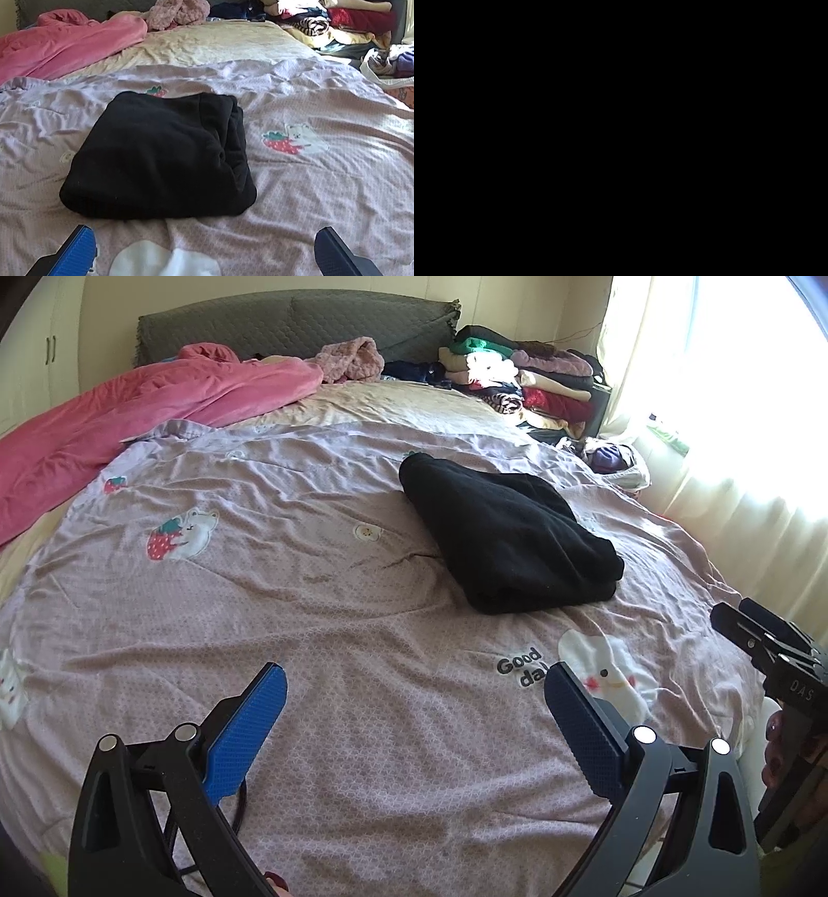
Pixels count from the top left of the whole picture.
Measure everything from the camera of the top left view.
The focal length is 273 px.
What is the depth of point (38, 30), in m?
0.988
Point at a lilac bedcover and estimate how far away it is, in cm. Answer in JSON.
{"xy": [363, 182], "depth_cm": 28.7}
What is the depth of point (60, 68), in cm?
90.0
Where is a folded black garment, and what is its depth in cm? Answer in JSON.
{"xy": [162, 158], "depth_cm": 27.6}
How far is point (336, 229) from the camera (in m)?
0.232
